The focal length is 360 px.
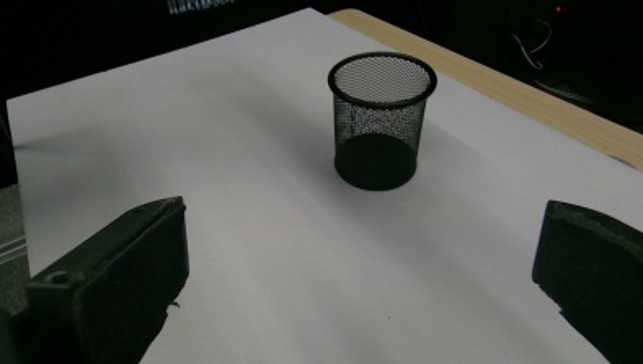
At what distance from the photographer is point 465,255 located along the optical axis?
0.926ft

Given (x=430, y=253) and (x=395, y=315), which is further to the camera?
(x=430, y=253)

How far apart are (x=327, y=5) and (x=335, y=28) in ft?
2.589

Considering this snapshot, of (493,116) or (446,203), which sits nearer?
(446,203)

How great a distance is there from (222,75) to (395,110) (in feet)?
1.063

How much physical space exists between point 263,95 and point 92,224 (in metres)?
0.246

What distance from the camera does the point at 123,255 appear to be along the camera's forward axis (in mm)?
64

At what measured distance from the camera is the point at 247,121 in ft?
1.398

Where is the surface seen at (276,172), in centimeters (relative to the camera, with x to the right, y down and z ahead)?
(-4.6, -1.0, 36.3)

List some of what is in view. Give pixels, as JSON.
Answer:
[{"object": "black mesh cup", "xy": [382, 119]}]

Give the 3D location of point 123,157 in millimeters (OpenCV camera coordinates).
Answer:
(-221, -27, 395)

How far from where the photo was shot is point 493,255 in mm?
281

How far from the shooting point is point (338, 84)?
0.313 metres

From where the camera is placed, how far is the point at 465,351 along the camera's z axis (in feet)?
0.762

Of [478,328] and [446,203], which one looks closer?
[478,328]

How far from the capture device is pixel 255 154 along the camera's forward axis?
1.259 ft

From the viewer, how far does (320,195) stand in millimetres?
337

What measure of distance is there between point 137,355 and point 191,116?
409 millimetres
